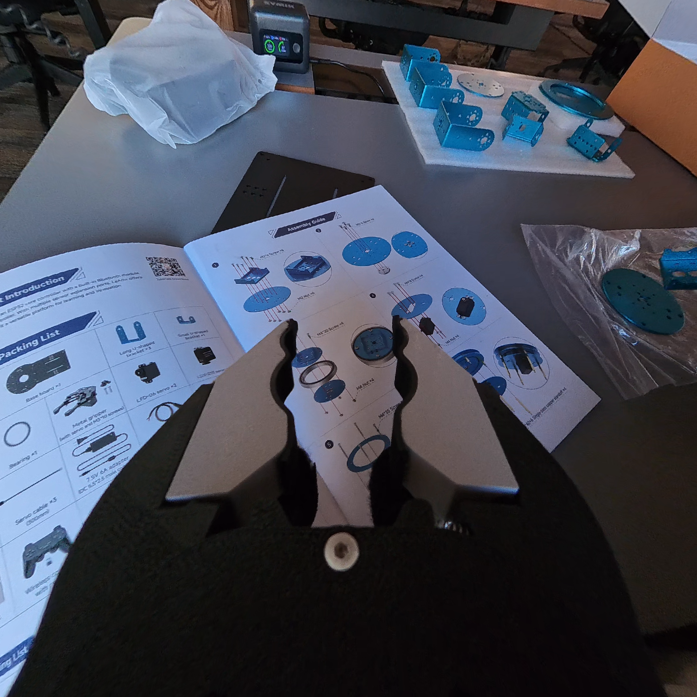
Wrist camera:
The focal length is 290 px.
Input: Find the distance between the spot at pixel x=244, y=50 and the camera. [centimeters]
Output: 33.6
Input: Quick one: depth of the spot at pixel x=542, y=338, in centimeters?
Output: 25.0
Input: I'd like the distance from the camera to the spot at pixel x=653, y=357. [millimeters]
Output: 255
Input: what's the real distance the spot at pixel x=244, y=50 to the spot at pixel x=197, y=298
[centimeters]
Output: 33.1
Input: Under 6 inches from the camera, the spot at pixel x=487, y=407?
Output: yes
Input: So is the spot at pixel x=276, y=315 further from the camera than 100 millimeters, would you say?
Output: yes
